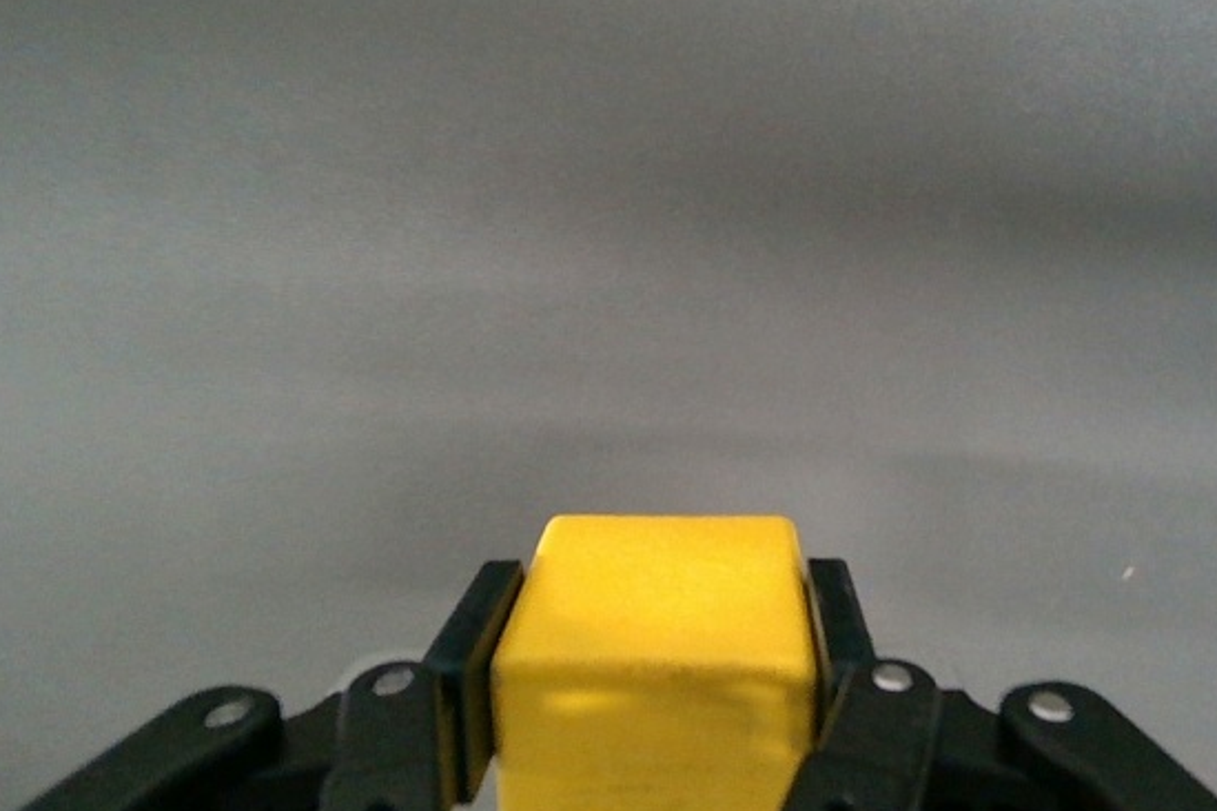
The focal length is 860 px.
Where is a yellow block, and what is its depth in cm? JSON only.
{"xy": [655, 659], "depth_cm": 12.4}
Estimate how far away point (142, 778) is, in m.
0.095
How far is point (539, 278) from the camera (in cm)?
32.1
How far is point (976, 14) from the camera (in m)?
0.301
